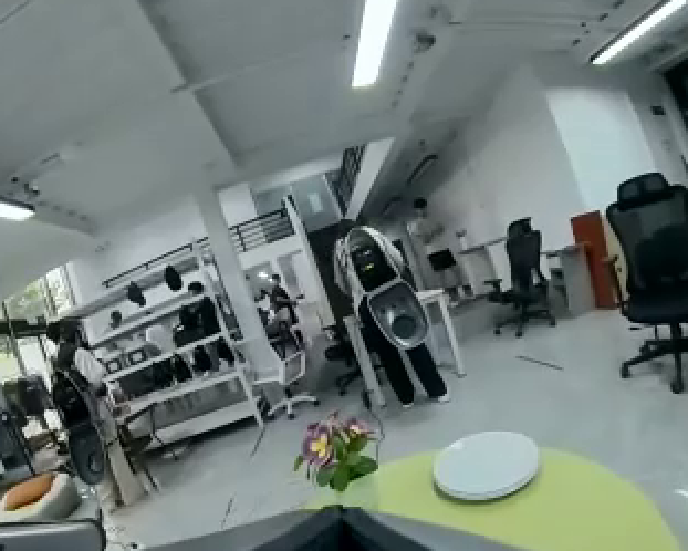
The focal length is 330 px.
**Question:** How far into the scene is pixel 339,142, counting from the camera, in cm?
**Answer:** 384.4

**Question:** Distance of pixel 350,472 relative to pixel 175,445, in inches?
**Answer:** 144.6

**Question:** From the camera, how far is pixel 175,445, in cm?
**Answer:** 312.1

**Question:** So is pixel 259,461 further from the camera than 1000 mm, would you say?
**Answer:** yep

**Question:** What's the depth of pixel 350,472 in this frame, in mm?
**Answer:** 373

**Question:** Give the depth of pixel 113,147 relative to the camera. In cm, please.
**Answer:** 258.0

